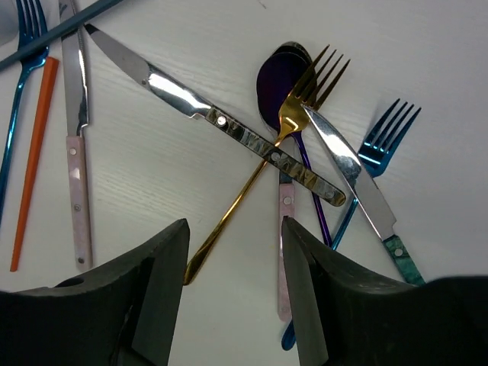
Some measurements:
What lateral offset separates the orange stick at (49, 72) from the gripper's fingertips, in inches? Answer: Left by 5.7 in.
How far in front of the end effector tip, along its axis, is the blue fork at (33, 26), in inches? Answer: Around 6.1 in.
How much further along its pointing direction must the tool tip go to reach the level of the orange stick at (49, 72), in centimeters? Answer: Around 13.3 cm.
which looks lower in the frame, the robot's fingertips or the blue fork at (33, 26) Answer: The robot's fingertips.
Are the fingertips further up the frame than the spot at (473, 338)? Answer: Yes.
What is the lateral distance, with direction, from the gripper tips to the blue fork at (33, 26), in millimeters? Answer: Left by 153 mm.
